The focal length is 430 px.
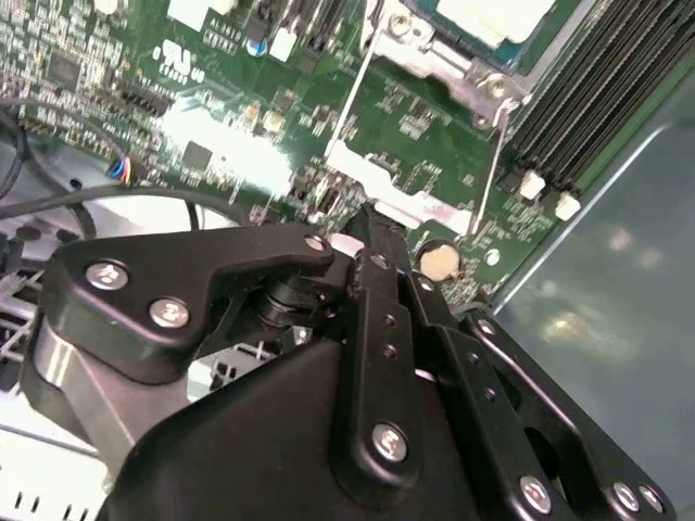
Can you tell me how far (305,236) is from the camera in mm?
115

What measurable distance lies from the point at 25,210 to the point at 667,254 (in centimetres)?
27.1

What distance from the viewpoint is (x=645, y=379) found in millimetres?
239

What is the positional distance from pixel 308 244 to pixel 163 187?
0.11 metres

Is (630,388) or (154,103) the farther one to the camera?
(630,388)

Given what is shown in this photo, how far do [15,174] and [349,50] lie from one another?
150 mm

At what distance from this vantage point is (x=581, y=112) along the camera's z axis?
0.18m

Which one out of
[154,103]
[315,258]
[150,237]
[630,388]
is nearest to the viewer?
[150,237]

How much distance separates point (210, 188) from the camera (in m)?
0.20

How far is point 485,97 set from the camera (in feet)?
0.57

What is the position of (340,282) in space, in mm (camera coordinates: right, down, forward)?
(-1, 6, 115)

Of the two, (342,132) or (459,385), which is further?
(342,132)

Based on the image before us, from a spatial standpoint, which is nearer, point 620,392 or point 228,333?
point 228,333

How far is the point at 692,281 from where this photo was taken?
0.631ft

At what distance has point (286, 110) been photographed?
0.590 ft

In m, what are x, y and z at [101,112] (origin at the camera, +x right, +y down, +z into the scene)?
(-0.102, -0.061, 0.178)

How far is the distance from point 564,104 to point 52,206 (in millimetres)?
219

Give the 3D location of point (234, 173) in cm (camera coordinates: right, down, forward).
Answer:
(-5.0, -3.8, 19.3)

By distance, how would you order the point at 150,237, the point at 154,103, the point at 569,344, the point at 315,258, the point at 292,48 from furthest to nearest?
1. the point at 569,344
2. the point at 154,103
3. the point at 292,48
4. the point at 315,258
5. the point at 150,237

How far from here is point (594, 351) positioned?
0.733ft

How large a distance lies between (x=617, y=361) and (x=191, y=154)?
0.784ft

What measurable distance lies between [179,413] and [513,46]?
17.0 centimetres

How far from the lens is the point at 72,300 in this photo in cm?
6.3
